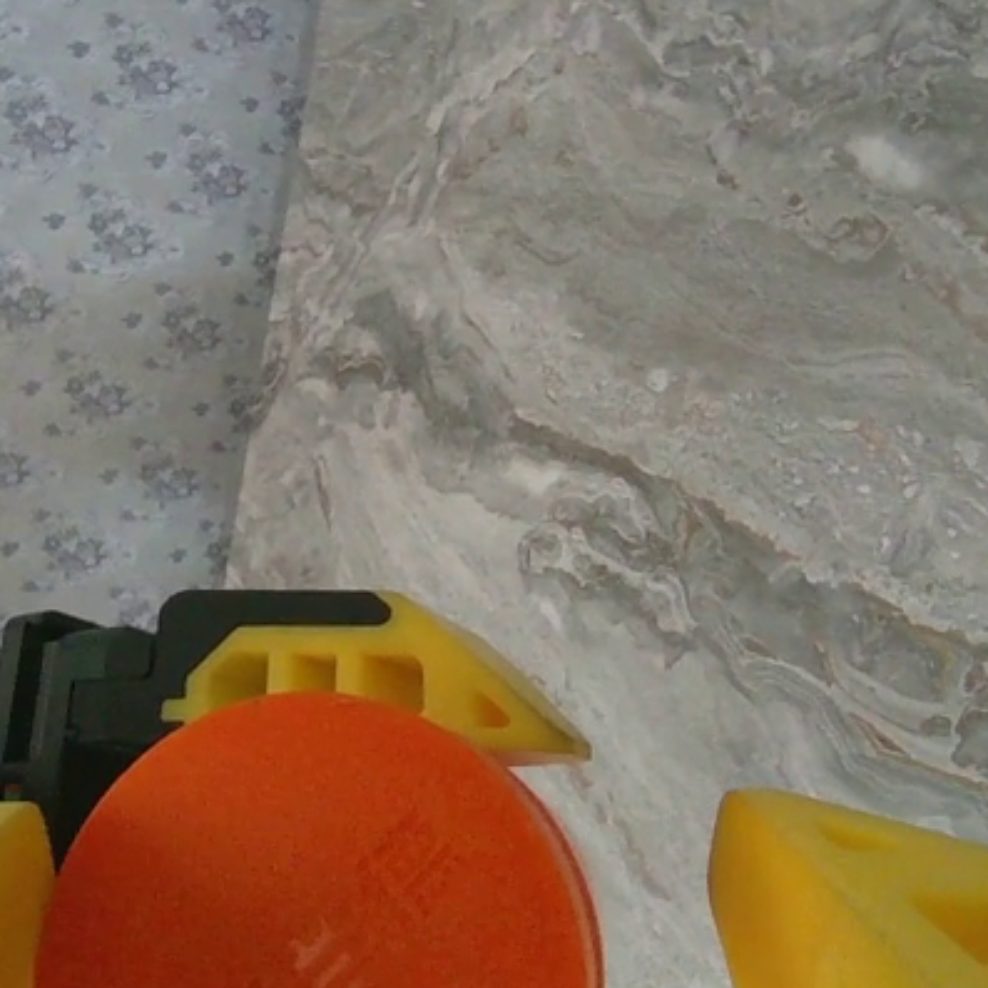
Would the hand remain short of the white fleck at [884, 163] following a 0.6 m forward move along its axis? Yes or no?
No

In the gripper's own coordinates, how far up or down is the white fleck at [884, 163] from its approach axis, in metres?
Seen from the wrist camera, the white fleck at [884, 163] sits off the gripper axis vertically, at 0.028 m up.

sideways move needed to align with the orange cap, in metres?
The arm's lateral step to align the jaws with the orange cap is 0.006 m left.

